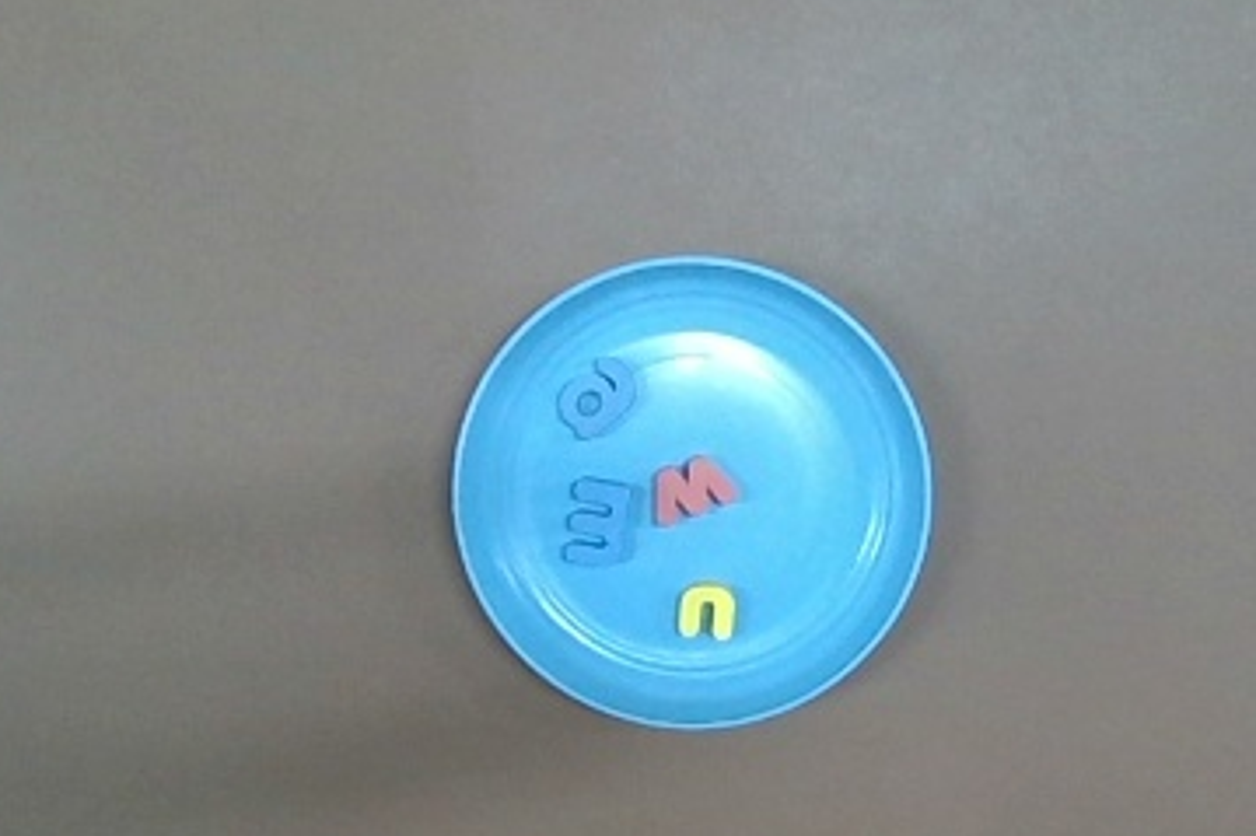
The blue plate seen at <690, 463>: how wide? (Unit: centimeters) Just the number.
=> 19.7
